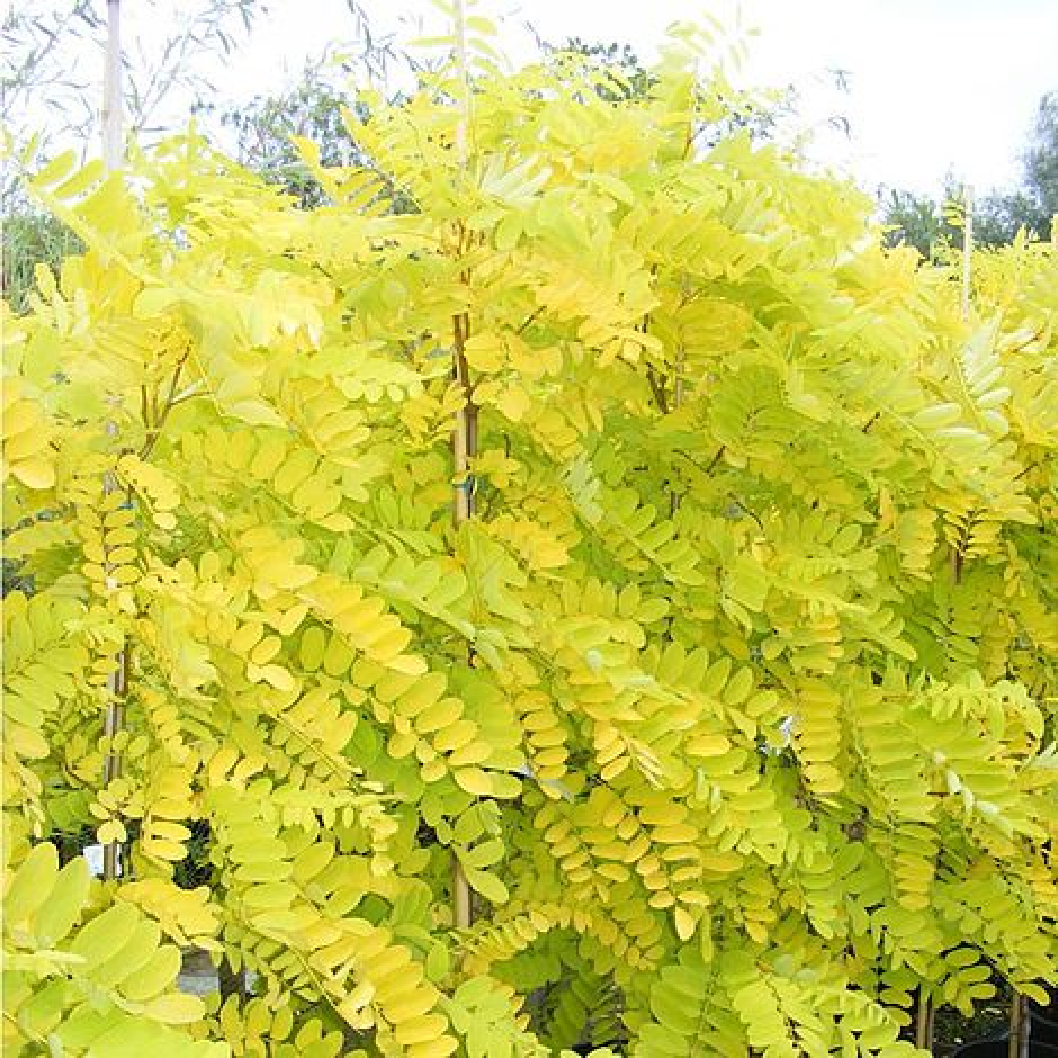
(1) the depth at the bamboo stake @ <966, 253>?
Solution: 479 centimeters
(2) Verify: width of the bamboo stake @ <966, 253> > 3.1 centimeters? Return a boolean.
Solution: False
